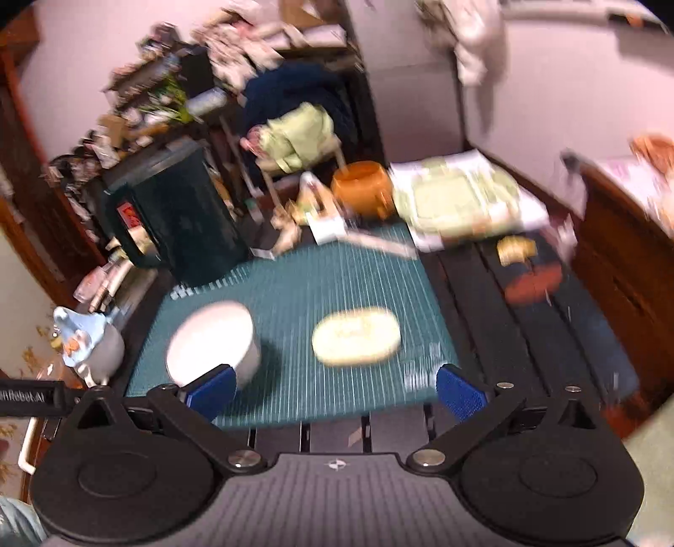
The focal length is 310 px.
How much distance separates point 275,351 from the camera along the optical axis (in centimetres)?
37.4

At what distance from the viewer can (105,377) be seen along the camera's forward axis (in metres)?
0.388

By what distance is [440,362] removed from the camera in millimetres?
305

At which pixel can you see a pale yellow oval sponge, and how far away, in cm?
(356, 335), 34.0 cm

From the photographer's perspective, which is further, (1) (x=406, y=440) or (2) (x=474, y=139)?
(2) (x=474, y=139)

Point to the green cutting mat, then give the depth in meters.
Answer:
(337, 273), 0.451 meters

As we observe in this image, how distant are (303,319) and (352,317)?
0.075 meters

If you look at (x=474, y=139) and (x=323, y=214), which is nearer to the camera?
(x=323, y=214)

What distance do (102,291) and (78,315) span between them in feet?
0.427

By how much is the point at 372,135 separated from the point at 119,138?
1657 mm

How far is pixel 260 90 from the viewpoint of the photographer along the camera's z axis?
3.725 ft

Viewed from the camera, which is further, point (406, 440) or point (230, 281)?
point (230, 281)

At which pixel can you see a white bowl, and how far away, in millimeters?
(211, 341), 333 millimeters

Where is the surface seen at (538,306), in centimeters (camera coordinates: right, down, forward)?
(23.7, 1.6, 31.5)

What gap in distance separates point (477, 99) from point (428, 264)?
1588 mm

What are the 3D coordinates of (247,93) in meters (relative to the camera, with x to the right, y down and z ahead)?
(-0.405, -0.907, 1.168)

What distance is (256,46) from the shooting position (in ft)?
3.829

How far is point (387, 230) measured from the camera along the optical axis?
496 millimetres

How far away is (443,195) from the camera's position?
1.596 feet

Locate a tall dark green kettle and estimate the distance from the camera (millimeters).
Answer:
(177, 218), 441 millimeters

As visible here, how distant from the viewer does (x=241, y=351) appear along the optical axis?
0.300 meters
